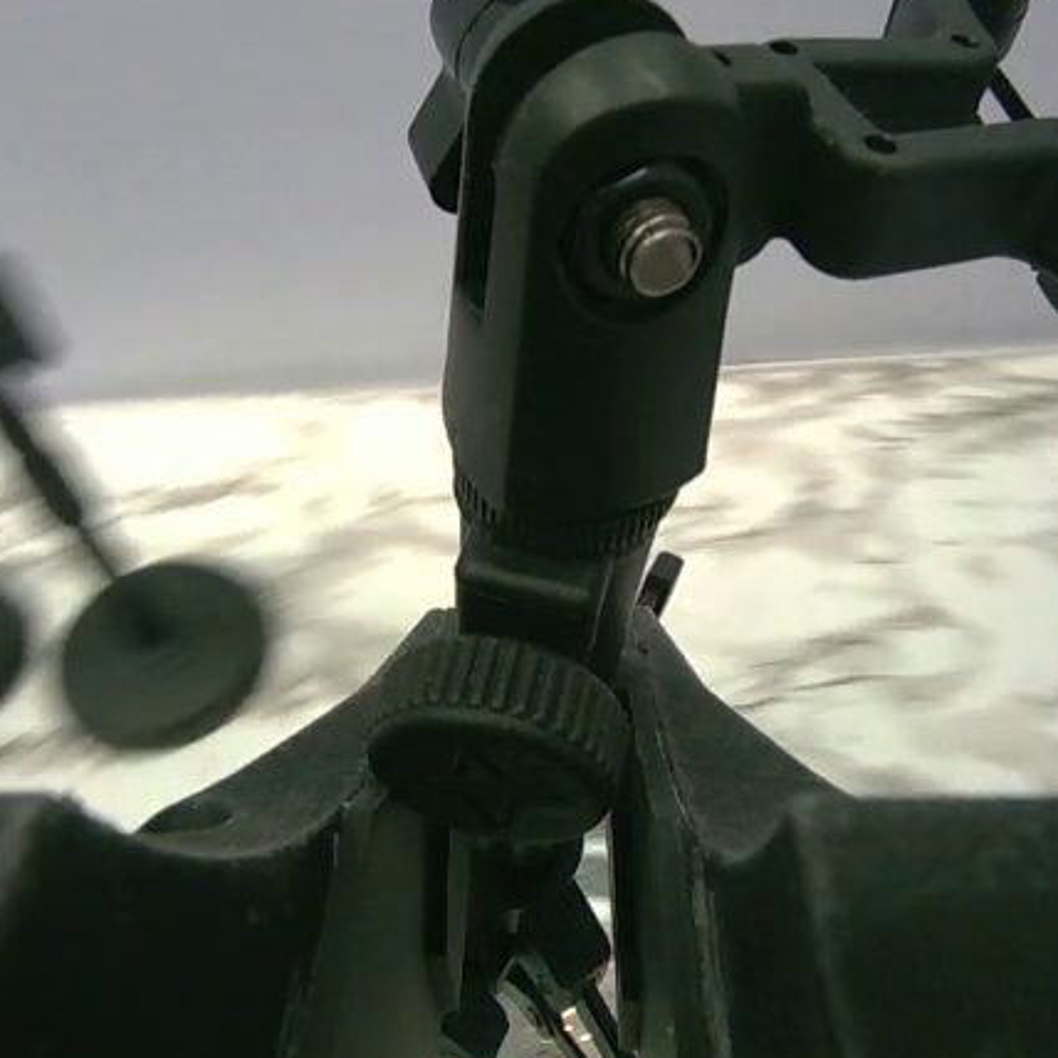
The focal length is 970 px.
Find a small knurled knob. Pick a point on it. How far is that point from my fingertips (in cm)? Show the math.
Where the fingertips would meet: at (542, 630), depth: about 14.9 cm
Small knurled knob: at (503, 737), depth: about 9.3 cm
Ahead = object depth - fingertip depth = 9.3 - 14.9 = -5.6 cm
Right of the fingertips: about -0.2 cm
Down from the fingertips: about 0.3 cm
Straight-line distance = sqrt(ahead^2 + right^2 + down^2) = sqrt((-5.6)^2 + (-0.2)^2 + 0.3^2) = 5.6 cm
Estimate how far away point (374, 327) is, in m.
0.594
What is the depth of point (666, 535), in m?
0.520
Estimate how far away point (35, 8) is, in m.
0.453
